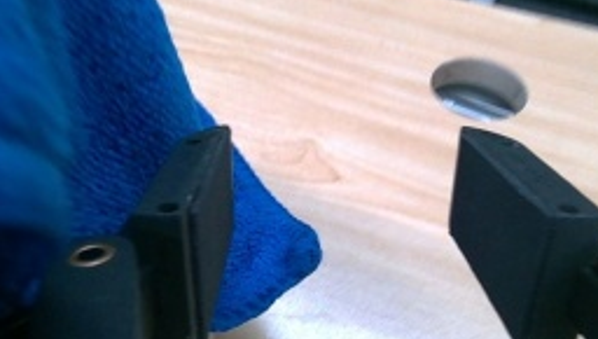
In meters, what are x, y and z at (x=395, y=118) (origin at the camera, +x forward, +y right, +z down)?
(0.253, 0.049, -0.026)

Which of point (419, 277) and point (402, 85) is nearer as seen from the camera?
point (419, 277)

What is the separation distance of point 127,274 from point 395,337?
0.133m

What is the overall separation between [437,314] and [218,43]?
194 millimetres

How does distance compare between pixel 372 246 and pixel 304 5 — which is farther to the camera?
pixel 304 5

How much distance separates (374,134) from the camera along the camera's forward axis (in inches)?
9.67

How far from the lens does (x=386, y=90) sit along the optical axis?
0.267 m

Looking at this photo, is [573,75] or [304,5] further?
[304,5]

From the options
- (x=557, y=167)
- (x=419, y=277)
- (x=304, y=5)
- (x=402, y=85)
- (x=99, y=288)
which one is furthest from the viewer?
(x=304, y=5)

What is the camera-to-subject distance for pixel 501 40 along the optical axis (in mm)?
295

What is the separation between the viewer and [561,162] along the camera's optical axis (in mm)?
232

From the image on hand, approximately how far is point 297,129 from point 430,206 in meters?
0.074

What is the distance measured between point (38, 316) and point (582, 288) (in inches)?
2.93

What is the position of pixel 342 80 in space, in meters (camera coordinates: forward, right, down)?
(0.272, 0.023, -0.048)

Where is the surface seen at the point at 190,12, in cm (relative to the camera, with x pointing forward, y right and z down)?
(31.6, -6.8, -9.9)

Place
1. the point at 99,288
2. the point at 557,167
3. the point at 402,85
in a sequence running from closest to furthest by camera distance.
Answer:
the point at 99,288 → the point at 557,167 → the point at 402,85

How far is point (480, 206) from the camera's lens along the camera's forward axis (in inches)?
3.75

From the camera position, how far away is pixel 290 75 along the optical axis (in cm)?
27.5

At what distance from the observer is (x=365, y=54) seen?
28.6 cm

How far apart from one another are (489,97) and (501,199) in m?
0.212

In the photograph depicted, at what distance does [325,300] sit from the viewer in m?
0.189

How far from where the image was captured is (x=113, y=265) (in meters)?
0.069

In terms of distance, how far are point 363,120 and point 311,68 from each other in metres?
0.047
